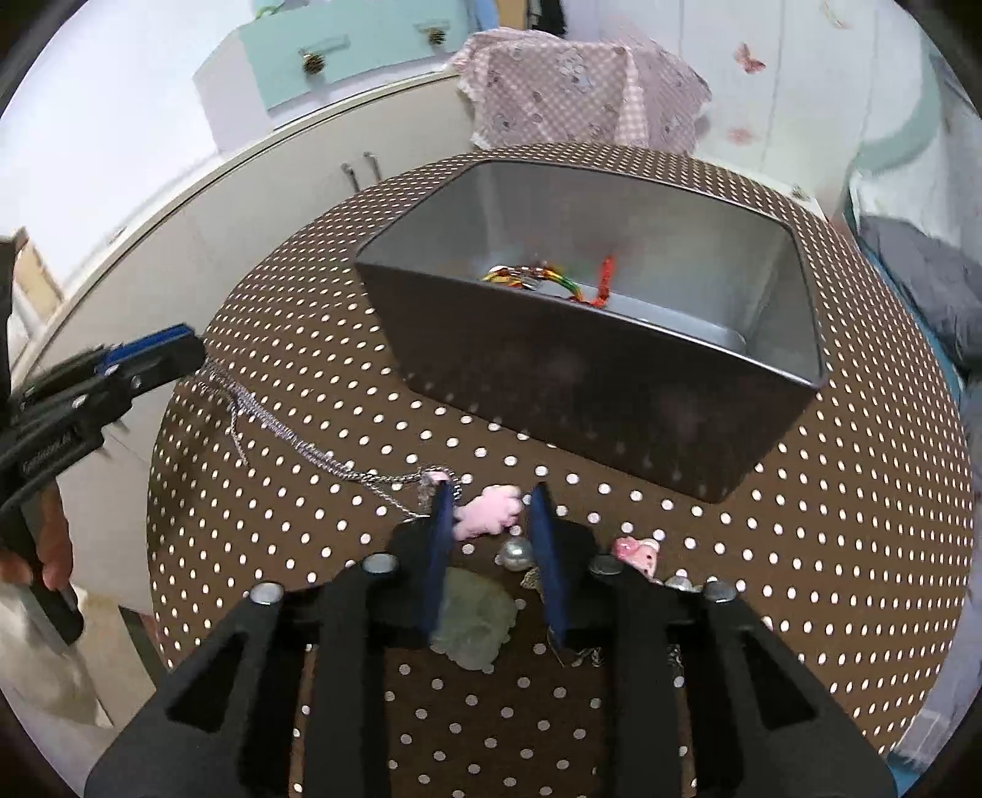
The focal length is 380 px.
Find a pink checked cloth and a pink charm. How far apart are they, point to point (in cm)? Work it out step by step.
Pink checked cloth: pixel (533, 87), depth ≈ 74.1 cm
Pink charm: pixel (489, 514), depth ≈ 11.7 cm
Difference in the image plane ≈ 86.7 cm
Depth difference = 74.1 - 11.7 = 62.4 cm
Distance = √(difference in the image plane² + depth difference²) = √(86.7² + 62.4²) = 106.8 cm
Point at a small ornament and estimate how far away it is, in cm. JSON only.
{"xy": [516, 550], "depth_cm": 11.0}
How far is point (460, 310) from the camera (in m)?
0.10
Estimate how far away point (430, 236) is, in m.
0.14
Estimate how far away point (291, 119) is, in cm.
57.6
